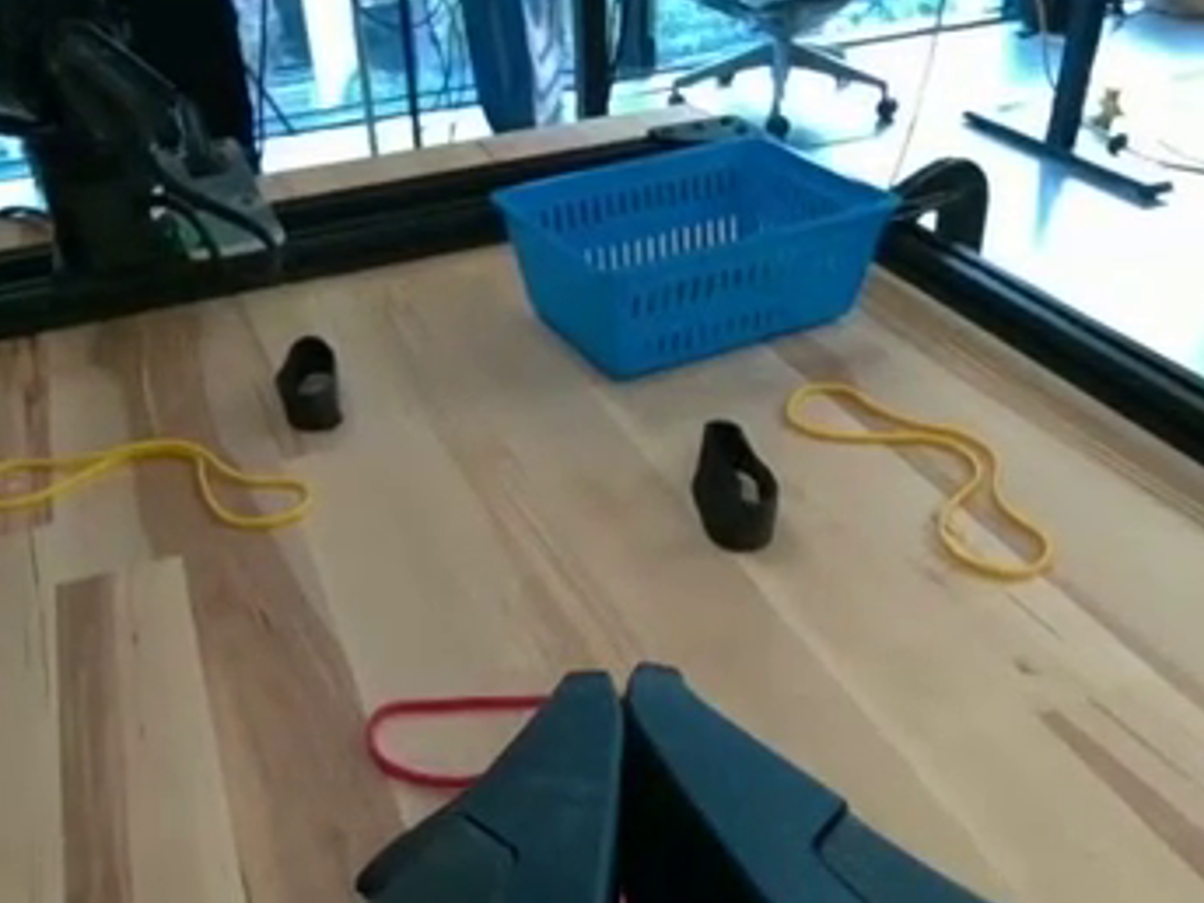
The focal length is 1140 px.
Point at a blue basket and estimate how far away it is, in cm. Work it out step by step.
Pixel: (687, 274)
Endpoints: (529, 293), (895, 202)
Span in the image = sqrt((895 - 529)**2 + (293 - 202)**2) = 377 px
Physical span ~ 16.5 cm
Distance from the camera = focal length * physical span / span in the image = 1140 * 16.5 / 377 = 49.9 cm
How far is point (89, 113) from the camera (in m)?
0.52
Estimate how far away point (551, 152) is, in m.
0.68
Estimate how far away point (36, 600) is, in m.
0.39
